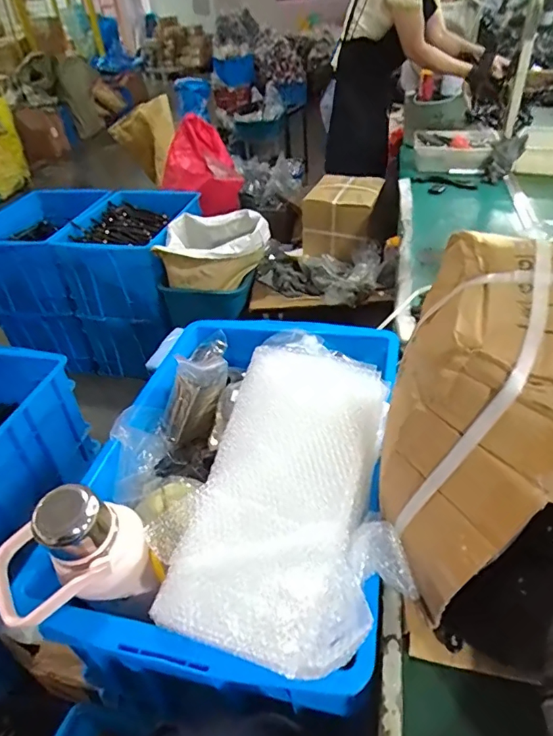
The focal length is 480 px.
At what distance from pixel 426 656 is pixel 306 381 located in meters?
0.289

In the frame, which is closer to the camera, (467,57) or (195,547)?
(195,547)

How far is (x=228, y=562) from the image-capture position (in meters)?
0.464

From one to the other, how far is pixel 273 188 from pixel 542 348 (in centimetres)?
264.7

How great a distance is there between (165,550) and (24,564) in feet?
0.586

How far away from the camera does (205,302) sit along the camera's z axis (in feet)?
5.435

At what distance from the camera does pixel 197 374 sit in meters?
0.730

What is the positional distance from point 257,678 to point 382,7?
2388 mm

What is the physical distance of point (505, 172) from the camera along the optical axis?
4.801 feet

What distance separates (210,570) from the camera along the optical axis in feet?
1.517

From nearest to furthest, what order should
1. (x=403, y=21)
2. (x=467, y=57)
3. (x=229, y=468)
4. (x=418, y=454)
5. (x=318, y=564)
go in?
(x=418, y=454), (x=318, y=564), (x=229, y=468), (x=403, y=21), (x=467, y=57)

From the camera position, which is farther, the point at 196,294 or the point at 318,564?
the point at 196,294

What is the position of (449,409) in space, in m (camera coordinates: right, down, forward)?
(0.134, 0.032, 0.373)

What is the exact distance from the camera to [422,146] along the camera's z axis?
1.547 metres

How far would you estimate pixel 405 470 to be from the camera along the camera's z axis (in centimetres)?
42.7

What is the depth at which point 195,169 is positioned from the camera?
2.335 m

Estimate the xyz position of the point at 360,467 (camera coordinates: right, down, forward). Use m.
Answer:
(0.085, 0.101, 0.488)

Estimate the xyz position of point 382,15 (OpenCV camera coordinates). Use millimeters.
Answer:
(444, -1470, 2004)

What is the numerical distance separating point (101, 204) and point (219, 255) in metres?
0.871

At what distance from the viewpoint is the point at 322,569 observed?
0.453m

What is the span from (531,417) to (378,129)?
2.311 metres

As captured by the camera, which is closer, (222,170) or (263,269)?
(263,269)

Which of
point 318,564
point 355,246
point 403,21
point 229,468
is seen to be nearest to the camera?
point 318,564
